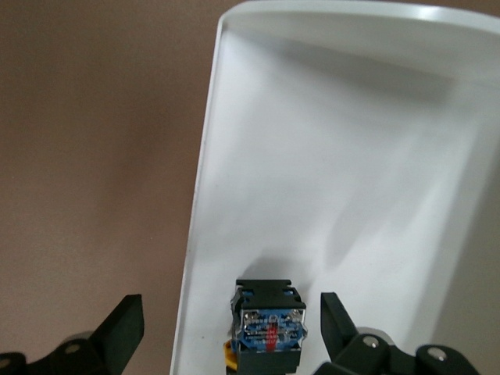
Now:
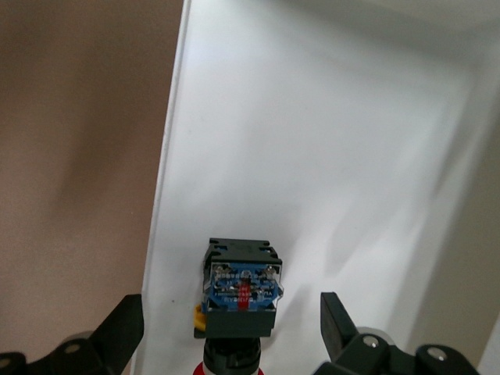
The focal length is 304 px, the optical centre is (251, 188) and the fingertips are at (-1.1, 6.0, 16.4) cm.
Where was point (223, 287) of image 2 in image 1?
[253, 330]
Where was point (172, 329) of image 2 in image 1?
[203, 363]
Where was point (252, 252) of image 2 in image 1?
[277, 295]
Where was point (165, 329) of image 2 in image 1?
[196, 363]
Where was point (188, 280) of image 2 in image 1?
[217, 316]
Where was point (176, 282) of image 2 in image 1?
[206, 318]
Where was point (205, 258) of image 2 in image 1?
[234, 301]
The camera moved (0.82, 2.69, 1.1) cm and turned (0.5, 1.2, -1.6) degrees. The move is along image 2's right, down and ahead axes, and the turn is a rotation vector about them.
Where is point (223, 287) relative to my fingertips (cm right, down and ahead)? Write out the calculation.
In image 1: (253, 330)
Lens distortion: small
Corrected for the turn = (253, 330) rotated by (-0.5, -1.2, 1.6) degrees = (243, 333)
Shift in y = 333 − 287 = 46 px
Pixels from centre = 333 − 188 = 145 px
Depth = (focal length × move down − pixels from centre × move ahead) ÷ shift = (304 × 2.69 − 145 × 1.1) ÷ 46 = (817.76 − 159.5) ÷ 46 = 658.26 ÷ 46 = 14.3 cm
Right of the camera = (x − centre x) × depth ÷ focal length = (223 − 251) × 14.3 ÷ 304 = -1.3 cm
Down from the camera = (y − centre y) × depth ÷ focal length = (287 − 188) × 14.3 ÷ 304 = 4.7 cm
Offset = (right, down, depth) − fingertips = (-1.3, 4.7, 14.3) − (-1.1, 6.0, 16.4) = (-0.2, -1.3, -2.1) cm
Is that point where the fingertips would close? maybe
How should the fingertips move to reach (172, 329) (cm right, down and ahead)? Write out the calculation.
In image 1: (203, 363)
Lens distortion: small
Corrected for the turn = (203, 363) rotated by (-0.5, -1.2, 1.6) degrees = (191, 366)
Shift in y = 366 − 329 = 37 px
Pixels from centre = 366 − 188 = 178 px
Depth = (focal length × move down − pixels from centre × move ahead) ÷ shift = (304 × 2.69 − 178 × 1.1) ÷ 37 = (817.76 − 195.8) ÷ 37 = 621.96 ÷ 37 = 16.8 cm
Right of the camera = (x − centre x) × depth ÷ focal length = (172 − 251) × 16.8 ÷ 304 = -4.4 cm
Down from the camera = (y − centre y) × depth ÷ focal length = (329 − 188) × 16.8 ÷ 304 = 7.8 cm
Offset = (right, down, depth) − fingertips = (-4.4, 7.8, 16.8) − (-1.1, 6.0, 16.4) = (-3.3, 1.8, 0.4) cm
Is that point where the fingertips would close? no
